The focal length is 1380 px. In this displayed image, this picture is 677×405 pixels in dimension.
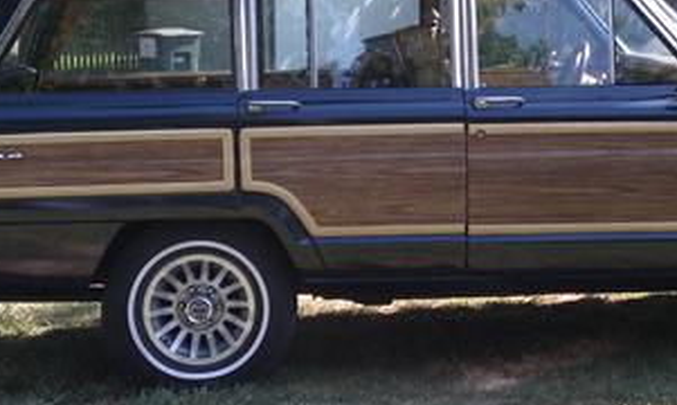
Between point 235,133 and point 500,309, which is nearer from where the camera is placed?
point 235,133

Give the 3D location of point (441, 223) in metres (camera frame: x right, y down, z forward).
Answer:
(0.47, 0.10, 6.23)

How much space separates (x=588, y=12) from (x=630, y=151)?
69cm

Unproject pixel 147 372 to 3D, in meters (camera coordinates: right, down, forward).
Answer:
(-0.85, 0.76, 6.32)

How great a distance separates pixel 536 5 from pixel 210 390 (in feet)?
7.54

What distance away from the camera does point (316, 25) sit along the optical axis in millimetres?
6372

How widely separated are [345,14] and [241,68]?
537mm

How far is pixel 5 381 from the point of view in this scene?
6688 mm

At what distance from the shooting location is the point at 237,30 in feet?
20.9

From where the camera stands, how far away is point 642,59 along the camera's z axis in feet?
20.6

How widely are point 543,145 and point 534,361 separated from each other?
3.77 feet

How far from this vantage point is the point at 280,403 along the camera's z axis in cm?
608

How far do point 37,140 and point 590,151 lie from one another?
8.08ft

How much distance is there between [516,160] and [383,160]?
596 millimetres

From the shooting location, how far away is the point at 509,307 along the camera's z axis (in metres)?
7.80

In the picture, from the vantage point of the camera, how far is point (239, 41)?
20.8 feet

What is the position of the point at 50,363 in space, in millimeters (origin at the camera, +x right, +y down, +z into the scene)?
(-1411, 787, 6974)

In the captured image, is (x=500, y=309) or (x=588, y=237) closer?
(x=588, y=237)

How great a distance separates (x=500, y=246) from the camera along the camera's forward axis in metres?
6.22

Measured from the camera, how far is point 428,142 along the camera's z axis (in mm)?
6185

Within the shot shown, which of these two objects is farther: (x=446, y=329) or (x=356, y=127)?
(x=446, y=329)
